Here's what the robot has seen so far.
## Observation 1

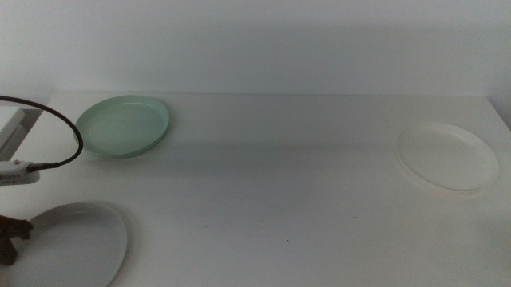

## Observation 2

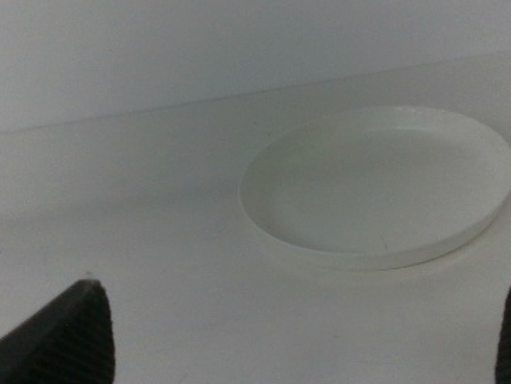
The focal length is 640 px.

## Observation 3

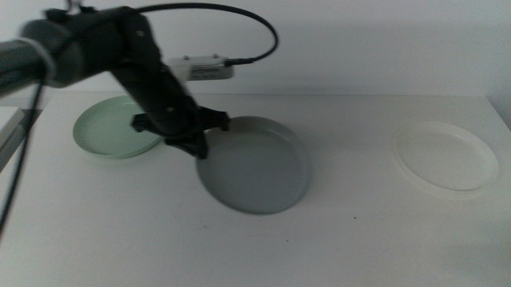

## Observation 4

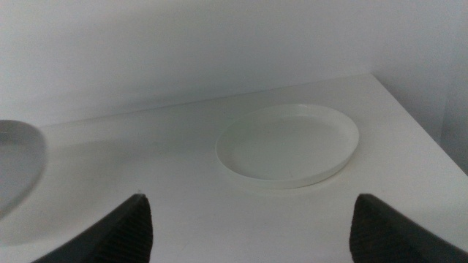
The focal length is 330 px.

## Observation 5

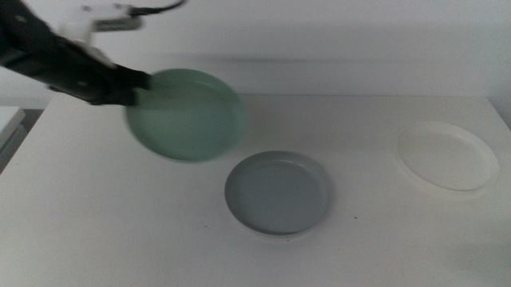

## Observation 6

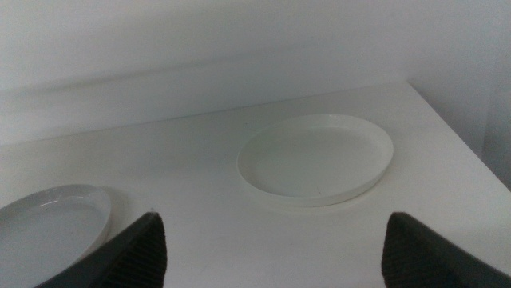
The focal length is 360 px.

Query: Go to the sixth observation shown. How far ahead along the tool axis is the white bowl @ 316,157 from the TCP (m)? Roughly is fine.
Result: 0.32 meters along the approach axis.
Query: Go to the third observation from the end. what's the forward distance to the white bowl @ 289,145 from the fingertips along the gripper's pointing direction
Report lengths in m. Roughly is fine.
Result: It's 0.32 meters.
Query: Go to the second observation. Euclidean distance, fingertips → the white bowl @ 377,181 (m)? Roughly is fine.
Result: 0.34 meters away.
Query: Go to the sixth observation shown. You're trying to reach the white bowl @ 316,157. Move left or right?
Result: Right, I think.
